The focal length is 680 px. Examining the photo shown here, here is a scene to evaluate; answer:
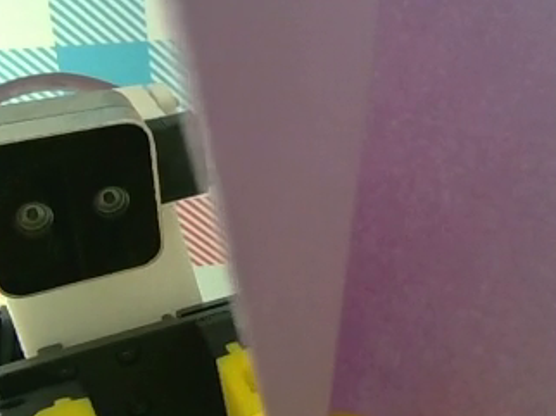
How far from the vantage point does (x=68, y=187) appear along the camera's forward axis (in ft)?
0.545

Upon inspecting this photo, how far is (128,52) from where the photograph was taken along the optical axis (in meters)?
0.645

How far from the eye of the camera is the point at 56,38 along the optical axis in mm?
624

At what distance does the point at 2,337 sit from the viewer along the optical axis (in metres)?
0.249

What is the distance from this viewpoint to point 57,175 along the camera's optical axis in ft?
0.537

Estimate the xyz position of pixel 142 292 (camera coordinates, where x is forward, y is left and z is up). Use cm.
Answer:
(19.0, 3.8, -2.3)

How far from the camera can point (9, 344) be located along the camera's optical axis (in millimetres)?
248

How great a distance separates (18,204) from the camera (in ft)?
0.539

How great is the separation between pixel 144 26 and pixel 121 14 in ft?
0.075

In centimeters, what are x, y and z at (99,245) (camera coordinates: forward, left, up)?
(17.7, 4.6, -1.0)

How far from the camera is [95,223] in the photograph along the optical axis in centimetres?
17.3

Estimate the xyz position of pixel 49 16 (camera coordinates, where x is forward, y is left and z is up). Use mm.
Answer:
(615, 208, 174)

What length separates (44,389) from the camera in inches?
6.73
